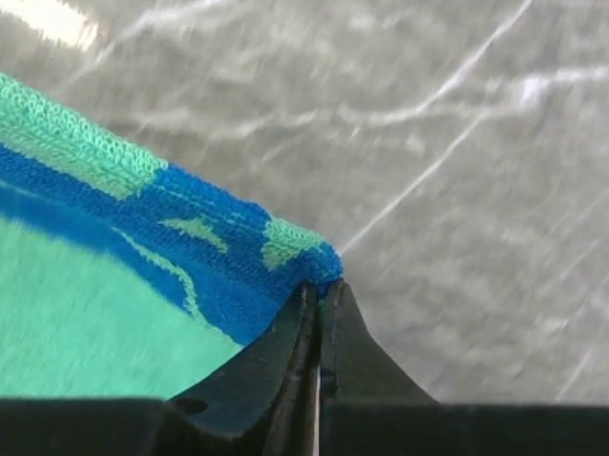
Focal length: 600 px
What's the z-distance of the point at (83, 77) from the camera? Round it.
Close to 8 inches.
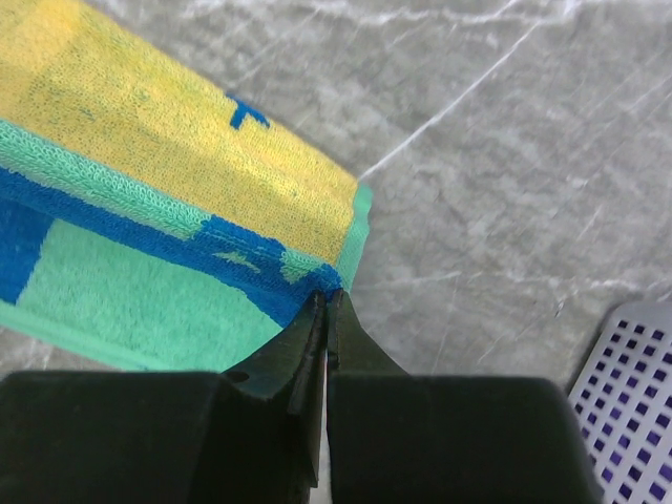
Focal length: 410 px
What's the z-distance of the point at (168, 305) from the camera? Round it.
Close to 8 inches.
